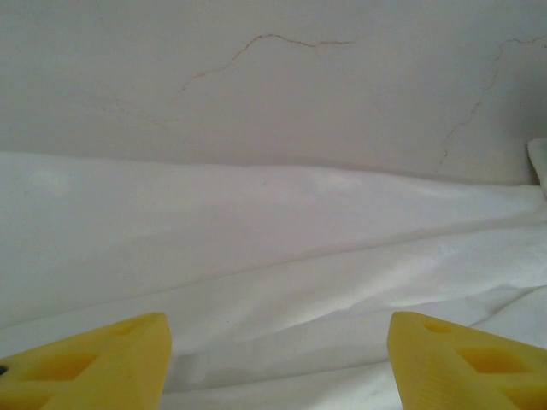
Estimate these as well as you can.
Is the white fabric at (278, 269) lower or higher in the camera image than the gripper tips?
Higher.

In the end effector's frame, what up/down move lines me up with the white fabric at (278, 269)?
1.6 inches down.

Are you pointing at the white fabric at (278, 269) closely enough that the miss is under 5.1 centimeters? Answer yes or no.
Yes.

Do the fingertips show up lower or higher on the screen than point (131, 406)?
Higher.

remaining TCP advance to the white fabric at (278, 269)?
3.2 inches.

